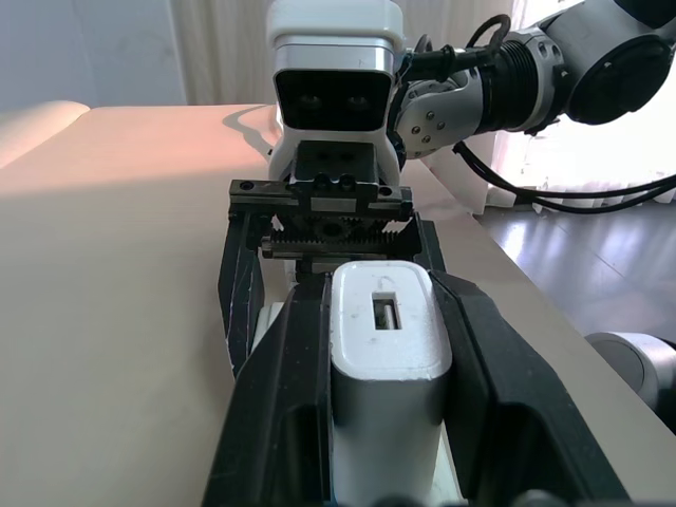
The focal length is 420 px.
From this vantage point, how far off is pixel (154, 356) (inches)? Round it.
Approximately 8 inches
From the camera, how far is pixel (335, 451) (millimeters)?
Approximately 81 millimeters
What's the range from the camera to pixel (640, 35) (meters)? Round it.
Approximately 0.23 meters
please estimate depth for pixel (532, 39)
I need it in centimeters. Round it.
Approximately 25 centimeters
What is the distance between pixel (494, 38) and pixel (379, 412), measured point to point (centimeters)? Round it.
Approximately 25 centimeters
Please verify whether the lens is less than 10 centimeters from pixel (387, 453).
Yes
